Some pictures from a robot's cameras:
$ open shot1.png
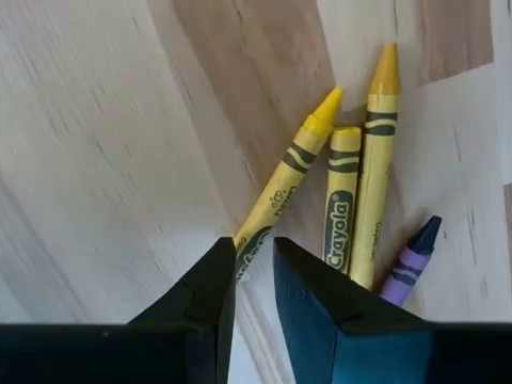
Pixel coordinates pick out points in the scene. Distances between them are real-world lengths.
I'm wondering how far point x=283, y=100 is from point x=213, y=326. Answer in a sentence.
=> Point x=213, y=326 and point x=283, y=100 sit about 7 cm from each other.
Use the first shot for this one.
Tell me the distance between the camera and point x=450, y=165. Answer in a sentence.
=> The distance from the camera to point x=450, y=165 comes out to 11 cm.
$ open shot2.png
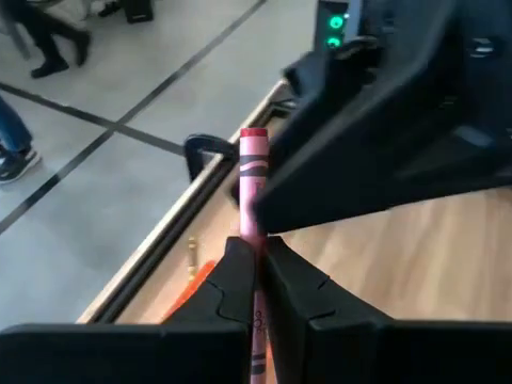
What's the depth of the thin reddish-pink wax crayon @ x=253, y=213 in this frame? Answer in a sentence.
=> The thin reddish-pink wax crayon @ x=253, y=213 sits 10 cm from the camera.
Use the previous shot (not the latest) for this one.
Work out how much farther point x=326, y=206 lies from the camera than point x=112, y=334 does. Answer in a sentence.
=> Taking point x=112, y=334 as the reference, point x=326, y=206 is farther away by 8 cm.
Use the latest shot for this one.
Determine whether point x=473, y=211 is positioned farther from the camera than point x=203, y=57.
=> no
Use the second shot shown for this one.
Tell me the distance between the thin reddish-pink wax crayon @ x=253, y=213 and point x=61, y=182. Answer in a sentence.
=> In the real scene, the thin reddish-pink wax crayon @ x=253, y=213 and point x=61, y=182 are separated by 199 cm, point to point.
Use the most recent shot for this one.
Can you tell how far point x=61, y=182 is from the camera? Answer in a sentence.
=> From where the picture was taken, point x=61, y=182 is about 178 cm away.
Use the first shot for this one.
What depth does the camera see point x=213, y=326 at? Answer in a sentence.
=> The z-distance from the camera to point x=213, y=326 is 6 cm.
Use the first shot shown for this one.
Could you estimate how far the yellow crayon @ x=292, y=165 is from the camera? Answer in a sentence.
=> The z-distance from the camera to the yellow crayon @ x=292, y=165 is 10 cm.
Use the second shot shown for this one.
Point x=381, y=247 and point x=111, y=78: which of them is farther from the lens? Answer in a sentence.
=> When point x=381, y=247 and point x=111, y=78 are compared by camera distance, the farther is point x=111, y=78.
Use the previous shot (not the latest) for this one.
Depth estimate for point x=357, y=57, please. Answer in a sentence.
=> From where the picture was taken, point x=357, y=57 is about 10 cm away.
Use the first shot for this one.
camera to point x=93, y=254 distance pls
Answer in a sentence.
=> The image puts point x=93, y=254 at a depth of 12 cm.
